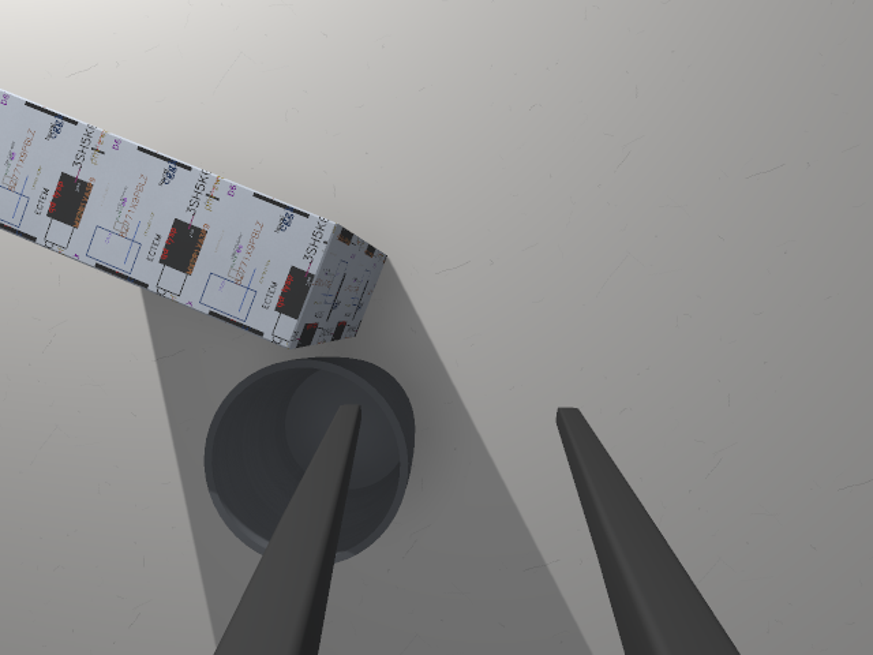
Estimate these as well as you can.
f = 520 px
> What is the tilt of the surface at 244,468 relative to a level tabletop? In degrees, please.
Approx. 86 deg
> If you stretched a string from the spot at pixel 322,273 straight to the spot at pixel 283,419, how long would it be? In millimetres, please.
Approx. 146 mm
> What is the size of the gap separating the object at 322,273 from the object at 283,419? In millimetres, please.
Approx. 7 mm
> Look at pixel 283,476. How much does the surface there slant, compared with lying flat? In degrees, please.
Approx. 84 deg
